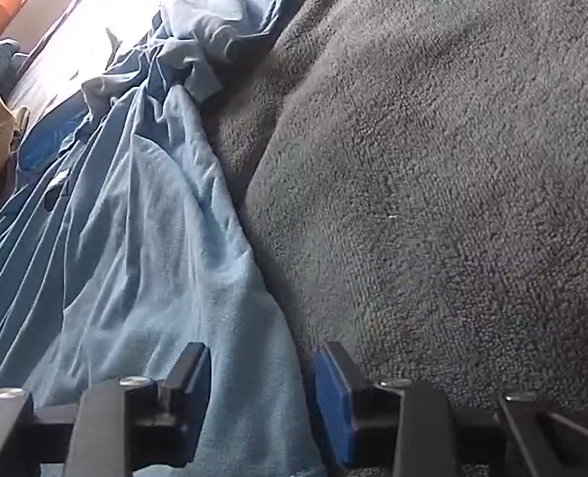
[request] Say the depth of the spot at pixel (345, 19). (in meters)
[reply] 0.298
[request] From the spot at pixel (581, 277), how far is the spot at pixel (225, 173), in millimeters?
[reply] 198
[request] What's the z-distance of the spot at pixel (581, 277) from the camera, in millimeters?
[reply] 139
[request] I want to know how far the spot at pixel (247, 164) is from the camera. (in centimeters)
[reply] 28.9
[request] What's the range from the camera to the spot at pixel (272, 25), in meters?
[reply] 0.346
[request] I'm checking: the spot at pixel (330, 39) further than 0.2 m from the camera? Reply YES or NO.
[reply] YES
